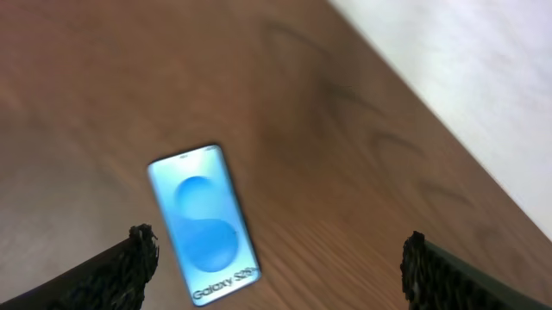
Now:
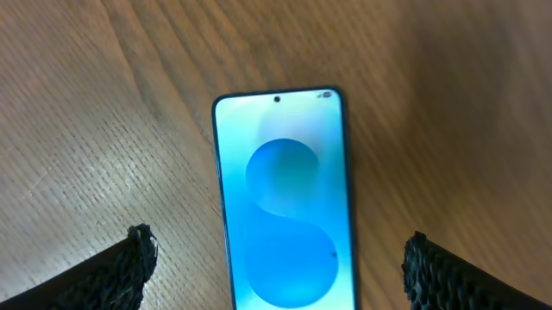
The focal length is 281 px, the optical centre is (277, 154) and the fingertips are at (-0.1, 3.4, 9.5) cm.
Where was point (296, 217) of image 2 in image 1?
[209, 217]
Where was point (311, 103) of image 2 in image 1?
[203, 154]
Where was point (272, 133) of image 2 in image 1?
[185, 174]
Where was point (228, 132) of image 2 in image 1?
[159, 179]
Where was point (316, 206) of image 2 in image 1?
[218, 208]
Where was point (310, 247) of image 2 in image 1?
[220, 232]
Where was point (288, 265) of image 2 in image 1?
[210, 246]
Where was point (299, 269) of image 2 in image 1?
[217, 247]
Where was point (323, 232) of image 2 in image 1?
[225, 222]
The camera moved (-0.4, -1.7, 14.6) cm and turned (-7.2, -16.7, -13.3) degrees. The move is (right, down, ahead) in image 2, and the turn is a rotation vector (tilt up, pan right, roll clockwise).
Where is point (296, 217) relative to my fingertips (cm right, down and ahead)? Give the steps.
Match in image 1: (209, 217)
Lens distortion: small
Without the rotation = (209, 217) rotated by (7.2, 16.7, 13.3) degrees = (284, 172)
Disparity in y = 172 - 217 = -45 px
Pixels from centre = 172 - 154 = 18 px
Depth = (focal length * move down - pixels from centre * move ahead) / disparity = (281 * (-1.7) - 18 * 14.6) / (-45) = (-477.7 - 262.8) / (-45) = -740.5 / (-45) = 16.5 cm
Right of the camera = (x - centre x) * depth / focal length = (296 - 277) * 16.5 / 281 = 1.1 cm
Down from the camera = (y - centre y) * depth / focal length = (217 - 154) * 16.5 / 281 = 3.7 cm
From the fingertips = (right, down, depth) - fingertips = (1.1, 3.7, 16.5) - (-0.1, 3.4, 9.5) = (1.2, 0.3, 7.0) cm
Between the fingers? no
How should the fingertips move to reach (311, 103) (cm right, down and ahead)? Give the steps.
Match in image 1: (203, 154)
Lens distortion: small
Without the rotation = (203, 154) rotated by (7.2, 16.7, 13.3) degrees = (292, 112)
Disparity in x = 292 - 311 = -19 px
Pixels from centre = 292 - 277 = 15 px
Depth = (focal length * move right - pixels from centre * move ahead) / disparity = (281 * (-0.4) - 15 * 14.6) / (-19) = (-112.4 - 219) / (-19) = -331.4 / (-19) = 17.4 cm
Right of the camera = (x - centre x) * depth / focal length = (311 - 277) * 17.4 / 281 = 2.1 cm
Down from the camera = (y - centre y) * depth / focal length = (103 - 154) * 17.4 / 281 = -3.2 cm
From the fingertips = (right, down, depth) - fingertips = (2.1, -3.2, 17.4) - (-0.1, 3.4, 9.5) = (2.2, -6.6, 7.9) cm
Between the fingers? no
